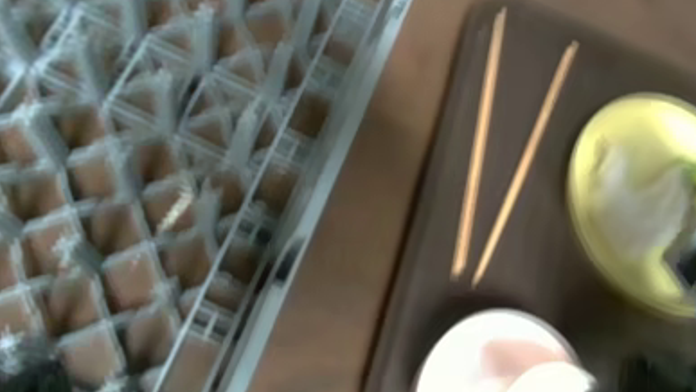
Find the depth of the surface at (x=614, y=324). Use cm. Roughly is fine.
about 46 centimeters
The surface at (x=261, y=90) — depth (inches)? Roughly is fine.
about 17 inches
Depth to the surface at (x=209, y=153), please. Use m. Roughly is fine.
about 0.41 meters
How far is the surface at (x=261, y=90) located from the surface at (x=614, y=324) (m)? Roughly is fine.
about 0.32 meters
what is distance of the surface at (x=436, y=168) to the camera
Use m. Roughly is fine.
about 0.46 meters
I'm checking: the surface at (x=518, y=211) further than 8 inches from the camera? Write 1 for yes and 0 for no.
1
